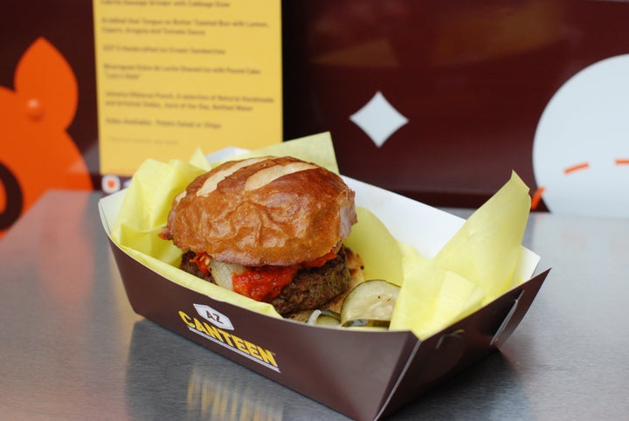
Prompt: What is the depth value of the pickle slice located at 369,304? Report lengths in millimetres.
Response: 595 mm

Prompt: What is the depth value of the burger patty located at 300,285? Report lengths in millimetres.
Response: 606 mm

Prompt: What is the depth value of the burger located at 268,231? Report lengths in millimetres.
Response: 582 mm

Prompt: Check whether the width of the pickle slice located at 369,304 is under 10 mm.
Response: no

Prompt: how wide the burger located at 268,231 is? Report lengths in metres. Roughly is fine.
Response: 0.11 m

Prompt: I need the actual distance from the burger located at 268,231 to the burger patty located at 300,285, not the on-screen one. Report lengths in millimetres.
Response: 42 mm

